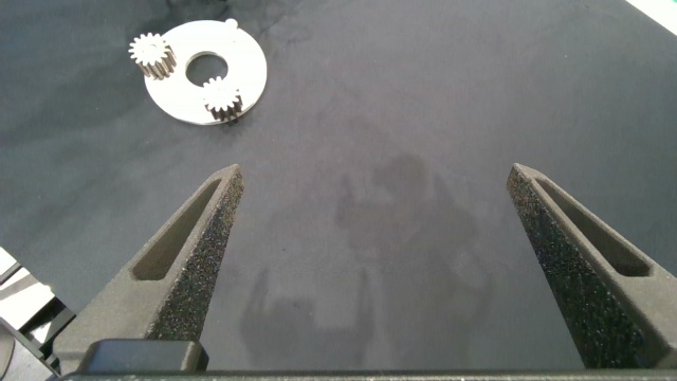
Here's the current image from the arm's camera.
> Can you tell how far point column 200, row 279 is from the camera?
8.9cm.
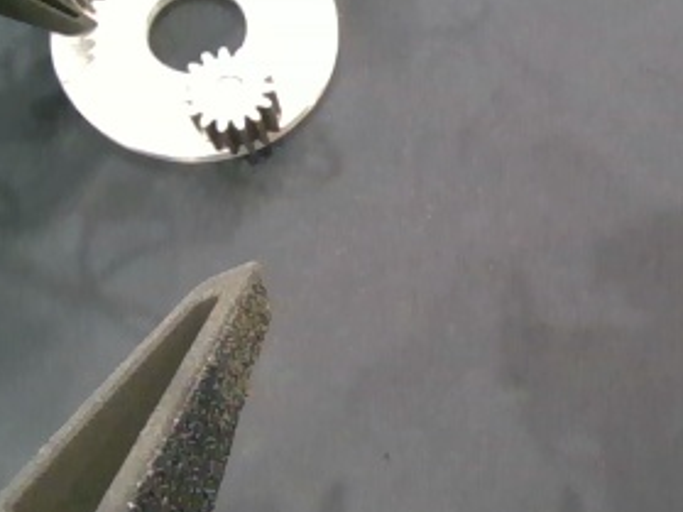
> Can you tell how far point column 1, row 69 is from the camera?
44.0cm.
